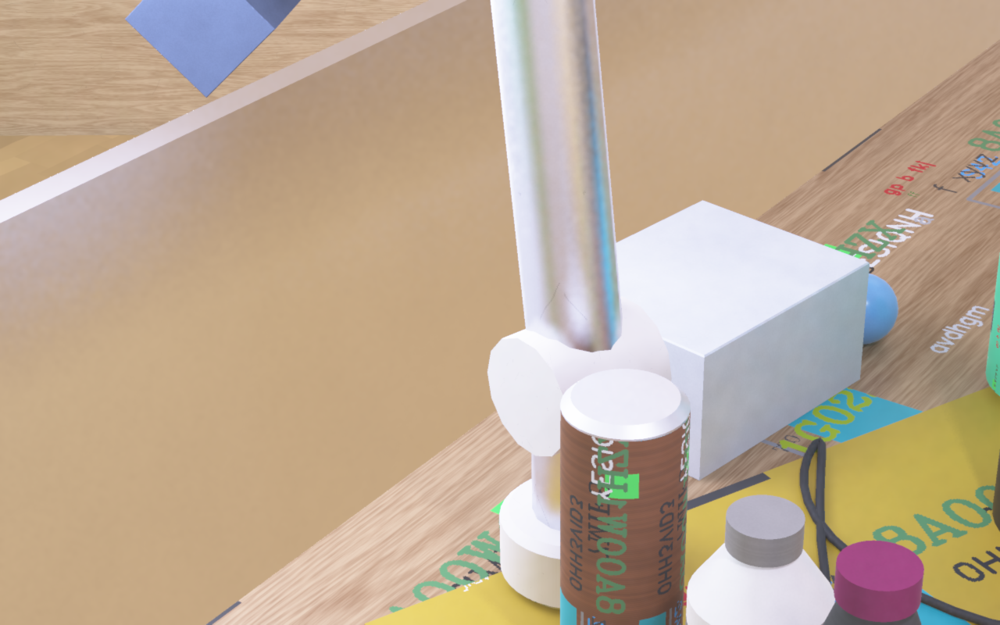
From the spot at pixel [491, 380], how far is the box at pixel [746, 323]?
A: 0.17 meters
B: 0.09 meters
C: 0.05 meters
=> A
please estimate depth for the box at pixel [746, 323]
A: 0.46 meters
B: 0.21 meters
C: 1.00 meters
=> C
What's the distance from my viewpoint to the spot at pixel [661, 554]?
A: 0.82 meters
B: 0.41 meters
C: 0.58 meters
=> A
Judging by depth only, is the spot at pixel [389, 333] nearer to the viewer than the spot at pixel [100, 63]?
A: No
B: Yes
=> B
